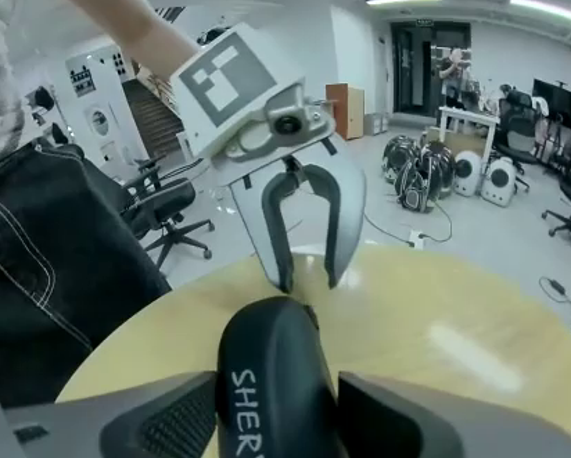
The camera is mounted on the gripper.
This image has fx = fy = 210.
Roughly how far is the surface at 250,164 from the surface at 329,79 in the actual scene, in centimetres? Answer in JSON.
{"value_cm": 396.4}
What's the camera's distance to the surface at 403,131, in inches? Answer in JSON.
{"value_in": 155.0}
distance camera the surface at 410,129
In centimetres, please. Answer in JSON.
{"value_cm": 402.4}
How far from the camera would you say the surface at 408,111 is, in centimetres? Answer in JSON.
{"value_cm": 473.5}
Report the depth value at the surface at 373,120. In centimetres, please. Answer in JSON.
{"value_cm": 367.7}
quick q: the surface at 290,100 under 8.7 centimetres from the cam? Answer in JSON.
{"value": false}
